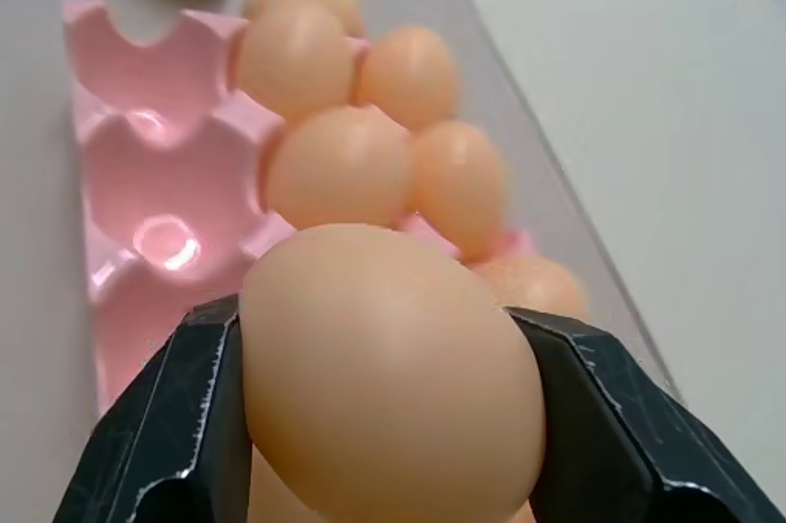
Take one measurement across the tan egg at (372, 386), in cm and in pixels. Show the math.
Physical size ≈ 3.8 cm
Edges: (245, 392), (539, 379)
Apparent size = √((539 - 245)² + (392 - 379)²) = 294 px
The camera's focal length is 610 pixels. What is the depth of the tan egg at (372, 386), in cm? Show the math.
Depth = focal length · physical size / apparent size = 610 · 3.8 / 294 = 7.9 cm
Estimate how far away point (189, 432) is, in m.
0.063
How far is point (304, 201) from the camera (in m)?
0.167
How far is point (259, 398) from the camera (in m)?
0.079
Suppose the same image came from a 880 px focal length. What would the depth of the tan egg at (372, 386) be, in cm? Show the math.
Depth = focal length · physical size / apparent size = 880 · 3.8 / 294 = 11.4 cm
